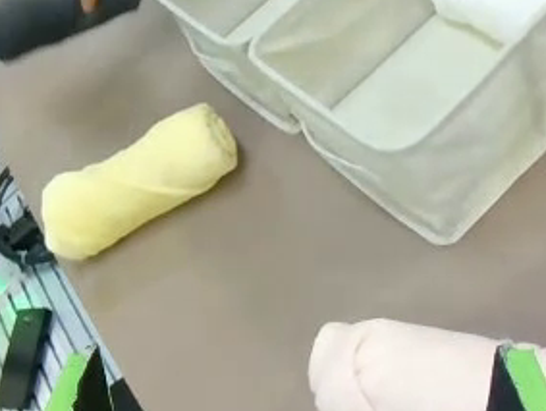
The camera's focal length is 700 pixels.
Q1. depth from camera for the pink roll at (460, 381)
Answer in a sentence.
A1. It's 0.453 metres away.

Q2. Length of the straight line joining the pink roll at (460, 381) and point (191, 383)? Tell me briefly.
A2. 0.278 metres

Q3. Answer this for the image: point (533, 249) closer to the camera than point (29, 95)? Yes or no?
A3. yes

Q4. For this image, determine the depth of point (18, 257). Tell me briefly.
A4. Looks like 1.041 metres.

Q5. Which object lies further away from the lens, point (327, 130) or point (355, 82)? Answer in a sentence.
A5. I'd go with point (355, 82).

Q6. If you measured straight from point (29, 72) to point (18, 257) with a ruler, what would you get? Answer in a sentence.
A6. That's roughly 0.293 metres.

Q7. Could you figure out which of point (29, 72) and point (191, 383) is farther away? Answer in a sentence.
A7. Point (29, 72) is further.

